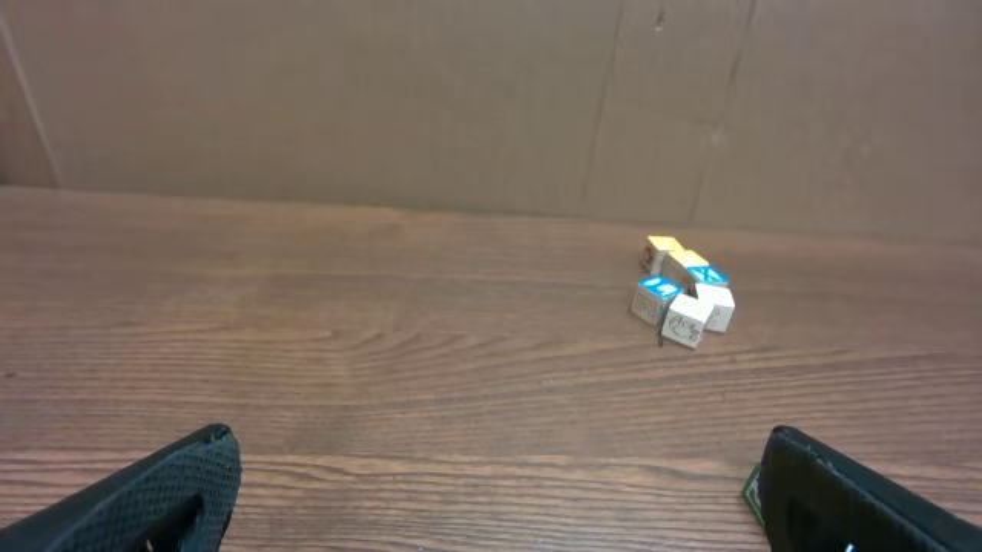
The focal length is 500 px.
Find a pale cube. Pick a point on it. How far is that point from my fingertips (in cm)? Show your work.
Where the fingertips would meet: at (489, 453), depth: about 9.5 cm
Pale cube: at (691, 312), depth: about 40.4 cm
Ahead = object depth - fingertip depth = 40.4 - 9.5 = 30.9 cm
Right of the fingertips: about 16.1 cm
Down from the fingertips: about -0.5 cm
Distance = sqrt(ahead^2 + right^2 + down^2) = sqrt(30.9^2 + 16.1^2 + (-0.5)^2) = 34.8 cm
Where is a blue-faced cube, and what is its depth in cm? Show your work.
Location: (660, 290)
Opposite edges: (641, 318), (665, 278)
Span in the image = sqrt((665 - 641)^2 + (318 - 278)^2) = 47 px
Actual span: about 4.0 cm
Distance from the camera = focal length * actual span / span in the image = 500 * 4.0 / 47 = 42.6 cm
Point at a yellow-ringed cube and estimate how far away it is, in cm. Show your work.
Location: (663, 244)
Opposite edges: (641, 267), (672, 236)
Span in the image = sqrt((672 - 641)^2 + (267 - 236)^2) = 44 px
Actual span: about 4.3 cm
Distance from the camera = focal length * actual span / span in the image = 500 * 4.3 / 44 = 48.9 cm
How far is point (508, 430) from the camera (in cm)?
31.7
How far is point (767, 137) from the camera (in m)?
0.60
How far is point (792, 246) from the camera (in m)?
0.61
